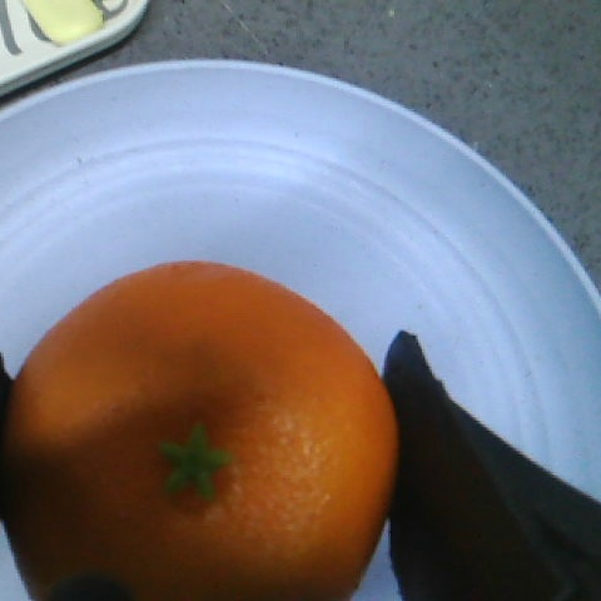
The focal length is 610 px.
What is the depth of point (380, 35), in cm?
24.7
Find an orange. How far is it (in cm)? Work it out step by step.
Location: (199, 363)
Opposite edges: (6, 431), (396, 431)
Size in the image = 396 − 6 = 390 px
Actual size ≈ 6.4 cm
Distance from the camera = focal length × actual size ÷ size in the image = 610 × 6.4 ÷ 390 = 10.0 cm
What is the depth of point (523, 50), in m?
0.25
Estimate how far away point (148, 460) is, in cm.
8.8
